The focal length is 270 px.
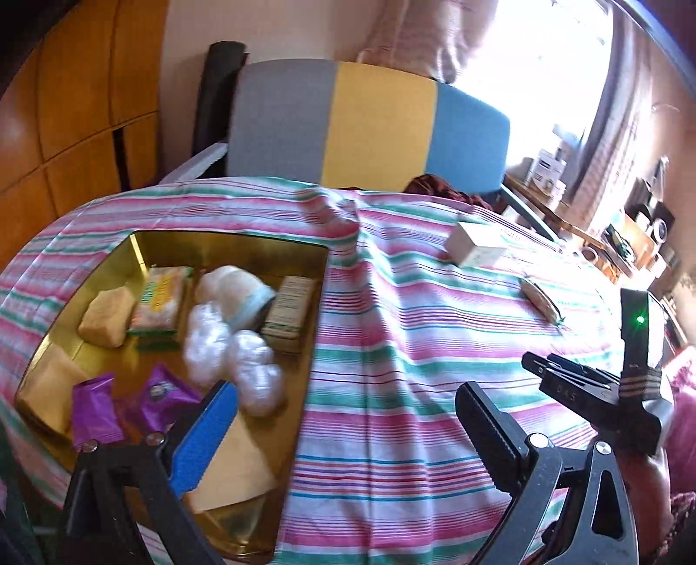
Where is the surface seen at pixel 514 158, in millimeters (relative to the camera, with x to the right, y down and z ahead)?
(935, -806, 1107)

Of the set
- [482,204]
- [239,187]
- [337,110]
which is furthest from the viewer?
[337,110]

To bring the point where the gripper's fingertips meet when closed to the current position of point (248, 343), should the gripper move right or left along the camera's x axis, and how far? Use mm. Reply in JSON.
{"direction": "left", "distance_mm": 75}

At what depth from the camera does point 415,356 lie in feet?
0.861

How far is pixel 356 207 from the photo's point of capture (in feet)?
1.389

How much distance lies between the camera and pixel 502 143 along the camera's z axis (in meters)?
0.833

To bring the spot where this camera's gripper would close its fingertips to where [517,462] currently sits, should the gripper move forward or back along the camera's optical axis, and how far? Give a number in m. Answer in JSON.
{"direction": "back", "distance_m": 0.073}

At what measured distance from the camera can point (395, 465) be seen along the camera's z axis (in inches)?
6.77

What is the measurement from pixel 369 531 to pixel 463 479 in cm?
8.9

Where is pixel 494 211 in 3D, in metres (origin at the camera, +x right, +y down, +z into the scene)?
(0.845, -0.527, 1.287)

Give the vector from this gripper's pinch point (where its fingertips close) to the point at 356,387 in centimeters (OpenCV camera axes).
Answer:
(0.9, 3.7, 9.1)

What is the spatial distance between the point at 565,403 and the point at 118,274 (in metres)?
0.481

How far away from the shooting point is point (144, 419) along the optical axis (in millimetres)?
134

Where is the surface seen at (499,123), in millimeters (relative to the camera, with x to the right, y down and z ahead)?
(643, -757, 790)

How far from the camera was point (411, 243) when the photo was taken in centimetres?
39.7

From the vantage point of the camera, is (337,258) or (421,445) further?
(337,258)

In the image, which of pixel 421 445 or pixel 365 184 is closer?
pixel 421 445

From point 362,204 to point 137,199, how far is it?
0.480 m

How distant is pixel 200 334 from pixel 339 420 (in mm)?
131

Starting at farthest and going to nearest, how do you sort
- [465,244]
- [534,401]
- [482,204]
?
[482,204]
[465,244]
[534,401]

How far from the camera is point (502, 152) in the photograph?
852mm

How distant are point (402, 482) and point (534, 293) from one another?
36.7 centimetres

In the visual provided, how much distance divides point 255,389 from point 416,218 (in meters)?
0.403

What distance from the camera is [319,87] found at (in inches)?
28.23

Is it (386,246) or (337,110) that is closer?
(386,246)

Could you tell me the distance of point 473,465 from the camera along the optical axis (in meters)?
0.176

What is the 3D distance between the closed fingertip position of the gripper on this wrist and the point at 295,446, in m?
0.097
